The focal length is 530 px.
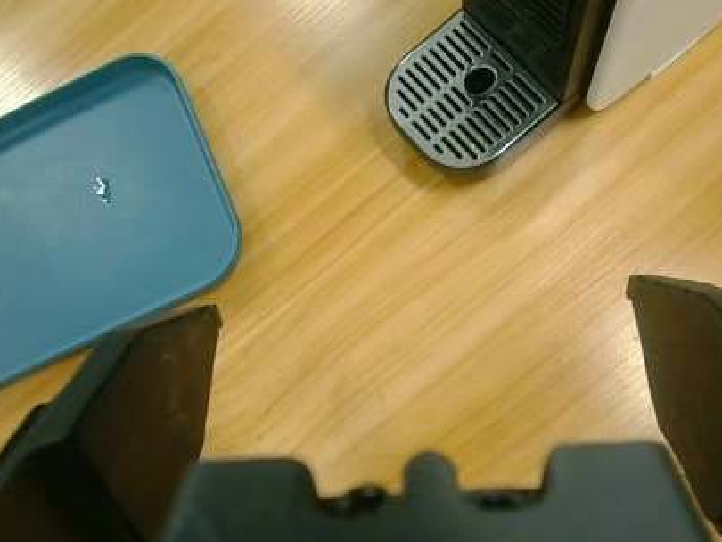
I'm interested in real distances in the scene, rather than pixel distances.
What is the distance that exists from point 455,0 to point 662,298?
1.028ft

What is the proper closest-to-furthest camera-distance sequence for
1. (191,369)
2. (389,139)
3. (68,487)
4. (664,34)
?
(68,487), (191,369), (664,34), (389,139)

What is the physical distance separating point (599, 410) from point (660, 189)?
13.3cm

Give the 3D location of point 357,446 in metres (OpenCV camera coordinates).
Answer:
(-0.003, 0.099, 0.292)

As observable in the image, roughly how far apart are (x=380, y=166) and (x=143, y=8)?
0.21 m

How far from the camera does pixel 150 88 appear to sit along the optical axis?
386mm

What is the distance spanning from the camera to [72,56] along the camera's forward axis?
1.348ft

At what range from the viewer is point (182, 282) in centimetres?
34.1

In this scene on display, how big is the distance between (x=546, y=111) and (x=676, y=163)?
0.08 m

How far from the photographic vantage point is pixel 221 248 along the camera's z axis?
1.124ft

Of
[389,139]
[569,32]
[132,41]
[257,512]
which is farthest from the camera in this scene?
[132,41]

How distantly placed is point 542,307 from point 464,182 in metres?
0.09

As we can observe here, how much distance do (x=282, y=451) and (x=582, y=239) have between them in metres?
0.21

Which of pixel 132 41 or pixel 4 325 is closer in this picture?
pixel 4 325

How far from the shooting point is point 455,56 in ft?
1.05

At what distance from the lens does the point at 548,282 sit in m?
0.29

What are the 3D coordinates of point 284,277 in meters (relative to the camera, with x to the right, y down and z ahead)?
(-0.046, 0.004, 0.331)

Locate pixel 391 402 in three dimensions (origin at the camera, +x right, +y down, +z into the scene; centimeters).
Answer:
(1.7, 7.4, 29.5)

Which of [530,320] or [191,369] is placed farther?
[530,320]

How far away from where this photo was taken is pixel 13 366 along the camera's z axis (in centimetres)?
35.0

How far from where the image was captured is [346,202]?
336 millimetres

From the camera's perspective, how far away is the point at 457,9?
1.173ft
